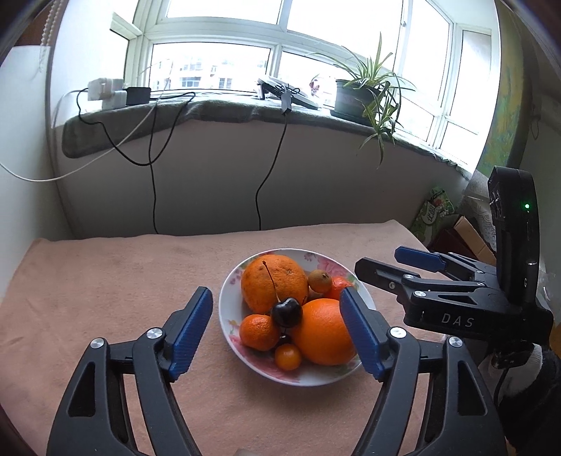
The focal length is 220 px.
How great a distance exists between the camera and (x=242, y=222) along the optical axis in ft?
1.650

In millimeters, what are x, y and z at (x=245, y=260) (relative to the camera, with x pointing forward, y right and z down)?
(259, -37, 33)

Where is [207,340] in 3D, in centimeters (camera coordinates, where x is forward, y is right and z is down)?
(19.9, -7.3, 11.3)

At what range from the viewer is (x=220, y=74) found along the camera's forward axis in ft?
2.911

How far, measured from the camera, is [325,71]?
0.994 m

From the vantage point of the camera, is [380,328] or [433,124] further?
[433,124]

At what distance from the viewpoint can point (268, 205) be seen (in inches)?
19.58

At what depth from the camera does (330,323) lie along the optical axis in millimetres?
164

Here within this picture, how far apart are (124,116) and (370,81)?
576 millimetres

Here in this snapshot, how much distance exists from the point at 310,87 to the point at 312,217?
857 mm

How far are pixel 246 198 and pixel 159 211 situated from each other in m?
0.196

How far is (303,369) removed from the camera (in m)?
0.170

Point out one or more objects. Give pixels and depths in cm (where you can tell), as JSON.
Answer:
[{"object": "small yellow-orange fruit", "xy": [288, 357], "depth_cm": 16.4}, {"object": "window ledge", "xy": [210, 105]}, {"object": "mandarin", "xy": [258, 332], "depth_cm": 16.7}, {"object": "potted plant", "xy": [365, 94], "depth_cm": 43.1}, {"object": "dark cherry", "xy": [286, 312], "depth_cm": 17.1}]

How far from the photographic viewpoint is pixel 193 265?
278 mm

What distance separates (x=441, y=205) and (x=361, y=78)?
56.2 cm

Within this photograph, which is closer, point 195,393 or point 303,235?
point 195,393

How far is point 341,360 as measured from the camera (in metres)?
0.157

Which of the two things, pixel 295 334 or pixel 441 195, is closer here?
pixel 295 334
